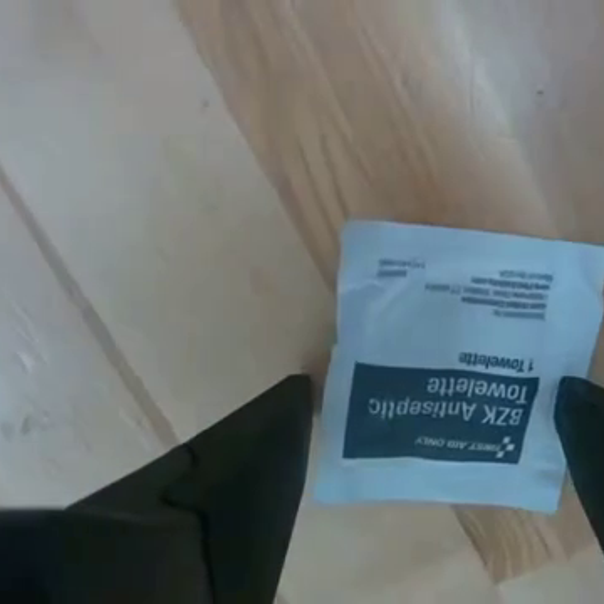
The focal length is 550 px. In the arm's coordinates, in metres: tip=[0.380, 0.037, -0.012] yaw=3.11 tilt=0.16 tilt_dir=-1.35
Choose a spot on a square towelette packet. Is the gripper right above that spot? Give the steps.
Square towelette packet: at (463, 364)
Spot straight below the gripper: (436, 396)
Offset right in the image ~ 0.005 m
Offset up in the image ~ 0.009 m
Image right, in the arm's axes = (cos(yaw), sin(yaw)) = (cos(3.11), sin(3.11)) = (-1.000, 0.032)
Image up, in the arm's axes = (-sin(yaw), cos(yaw)) = (-0.032, -1.000)
Move = offset right * image right + offset up * image up = 0.005 * (-1.000, 0.032) + 0.009 * (-0.032, -1.000) = (-0.005, -0.009) m
Target = tip + move = (0.380, 0.037) + (-0.005, -0.009) = (0.375, 0.028) m
Distance to move = sqrt((-0.005)**2 + (-0.009)**2) = 0.010 m
Lined up (within 0.02 m)? 0.010 < 0.02, so yes
